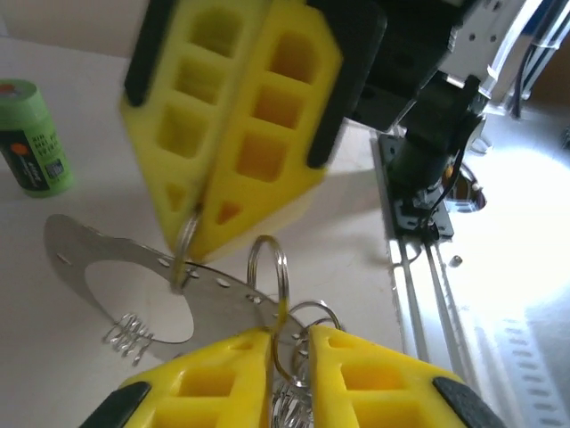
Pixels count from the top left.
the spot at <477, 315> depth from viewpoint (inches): 13
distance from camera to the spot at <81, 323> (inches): 11
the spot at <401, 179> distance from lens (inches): 18
